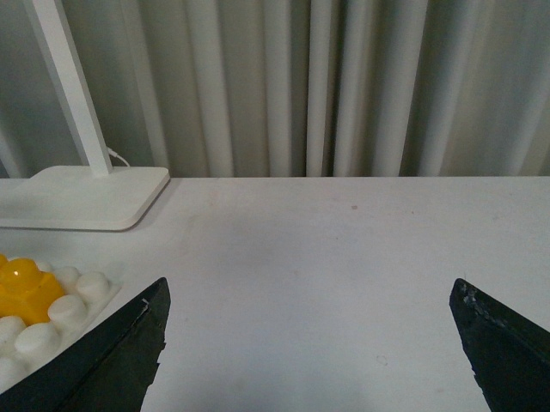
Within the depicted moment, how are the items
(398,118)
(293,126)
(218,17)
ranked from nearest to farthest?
1. (218,17)
2. (398,118)
3. (293,126)

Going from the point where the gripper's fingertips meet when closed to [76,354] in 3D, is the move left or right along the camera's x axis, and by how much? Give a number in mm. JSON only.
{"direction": "left", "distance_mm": 48}

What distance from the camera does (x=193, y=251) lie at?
39.6 cm

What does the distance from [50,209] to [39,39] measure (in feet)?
0.846

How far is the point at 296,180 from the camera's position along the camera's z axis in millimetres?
549

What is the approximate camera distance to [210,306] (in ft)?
1.060

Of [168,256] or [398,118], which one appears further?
[398,118]

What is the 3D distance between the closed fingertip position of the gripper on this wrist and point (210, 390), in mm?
197

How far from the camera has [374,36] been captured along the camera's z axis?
0.485m

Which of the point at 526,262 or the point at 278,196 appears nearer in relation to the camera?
the point at 526,262

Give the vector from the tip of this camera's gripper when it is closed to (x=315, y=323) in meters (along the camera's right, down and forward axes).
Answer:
(0.028, 0.078, 0.204)

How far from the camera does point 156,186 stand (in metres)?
0.503

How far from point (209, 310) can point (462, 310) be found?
0.854 feet

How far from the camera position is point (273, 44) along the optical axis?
48.6 centimetres

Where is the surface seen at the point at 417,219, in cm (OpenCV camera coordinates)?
(18.5, 1.2, 44.5)

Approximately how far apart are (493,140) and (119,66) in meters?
0.617

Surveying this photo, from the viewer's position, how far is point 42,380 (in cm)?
6.2

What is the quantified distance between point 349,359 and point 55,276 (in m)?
0.279

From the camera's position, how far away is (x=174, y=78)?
1.747ft

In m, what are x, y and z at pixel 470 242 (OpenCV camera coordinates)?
(0.231, 0.038, 0.401)

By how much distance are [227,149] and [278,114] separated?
0.342ft

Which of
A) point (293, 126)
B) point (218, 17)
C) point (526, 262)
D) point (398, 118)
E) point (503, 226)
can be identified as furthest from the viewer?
point (293, 126)

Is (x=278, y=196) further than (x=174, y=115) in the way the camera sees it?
No

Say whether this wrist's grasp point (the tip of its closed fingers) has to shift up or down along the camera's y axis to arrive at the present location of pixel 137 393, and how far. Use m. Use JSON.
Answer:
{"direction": "down", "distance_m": 0.022}

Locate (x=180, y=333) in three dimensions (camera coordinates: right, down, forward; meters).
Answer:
(-0.083, 0.107, 0.296)

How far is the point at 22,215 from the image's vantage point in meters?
0.443

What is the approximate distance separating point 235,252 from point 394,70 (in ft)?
1.141
